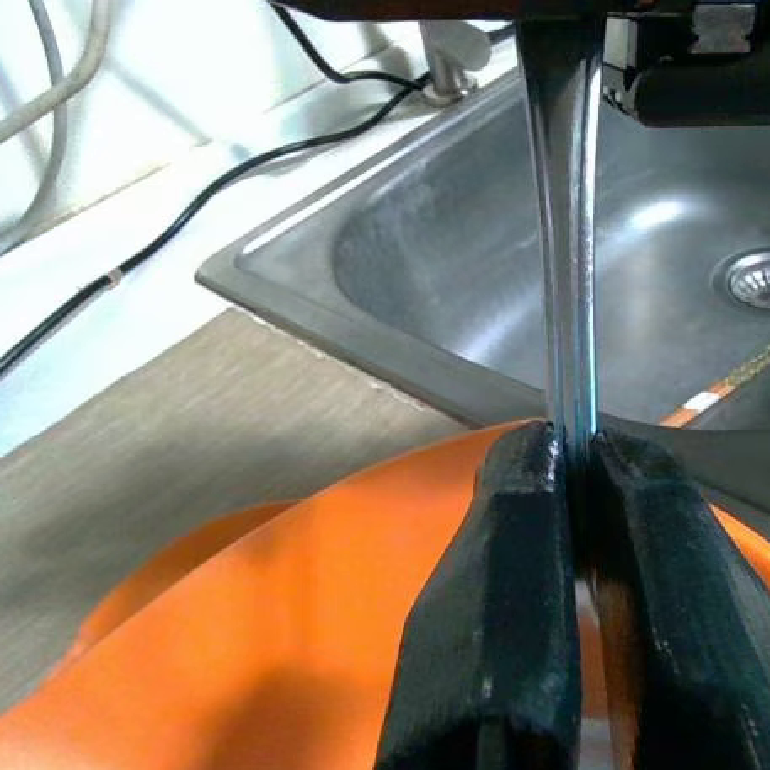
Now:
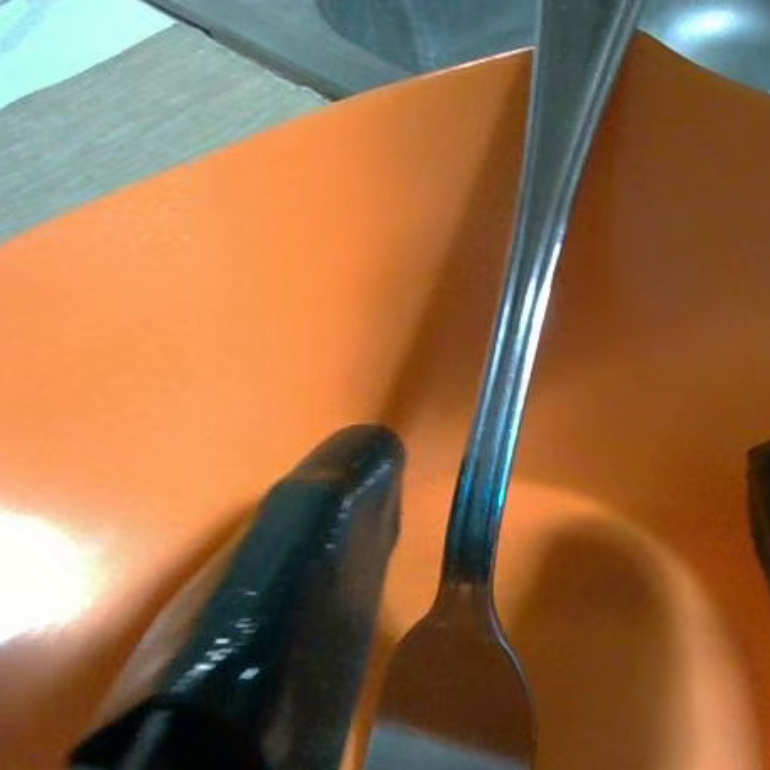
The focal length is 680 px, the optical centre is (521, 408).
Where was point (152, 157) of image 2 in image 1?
[219, 422]
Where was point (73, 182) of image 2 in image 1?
[161, 448]
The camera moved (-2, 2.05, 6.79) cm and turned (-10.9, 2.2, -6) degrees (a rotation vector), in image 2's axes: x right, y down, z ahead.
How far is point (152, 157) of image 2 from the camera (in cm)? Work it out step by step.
In image 1: (219, 422)
Lens distortion: small
With the camera's turn undone = (219, 422) rotated by (10.9, -2.2, 6) degrees = (188, 256)
Disparity in y = 256 - 157 = 99 px
Pixels from centre = 256 - 408 = -152 px
Depth = (focal length * move down - pixels from centre * move ahead) / disparity = (680 * 2.05 - (-152) * 6.79) / 99 = (1394 - (-1032.08)) / 99 = 2426.08 / 99 = 24.5 cm
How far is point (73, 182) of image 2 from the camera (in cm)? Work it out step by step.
In image 1: (161, 448)
Lens distortion: too large to triangulate
Depth by eye: about 23.2 cm
